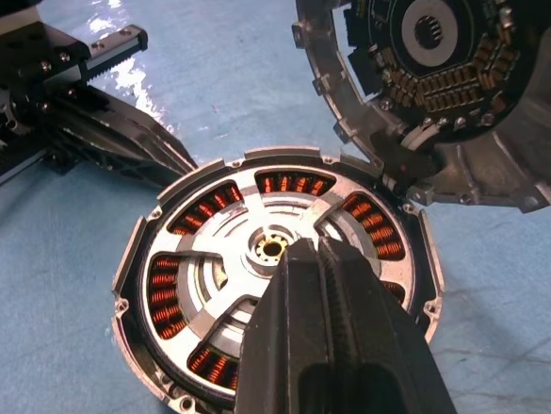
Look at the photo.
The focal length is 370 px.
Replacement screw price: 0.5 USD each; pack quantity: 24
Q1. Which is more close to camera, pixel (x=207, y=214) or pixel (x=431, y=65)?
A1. pixel (x=431, y=65)

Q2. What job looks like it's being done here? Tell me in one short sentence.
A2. A robot appears to be assembling or taking apart an electric motor.

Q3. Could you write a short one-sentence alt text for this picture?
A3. A black gripper reaches over an opened round motor with copper coils on a blue surface.

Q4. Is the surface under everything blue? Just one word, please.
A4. Yes

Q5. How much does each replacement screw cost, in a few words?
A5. 0.5 USD each

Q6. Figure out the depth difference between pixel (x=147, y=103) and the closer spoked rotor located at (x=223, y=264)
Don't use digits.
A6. twelve centimetres

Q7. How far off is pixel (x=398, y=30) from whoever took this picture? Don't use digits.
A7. ten centimetres

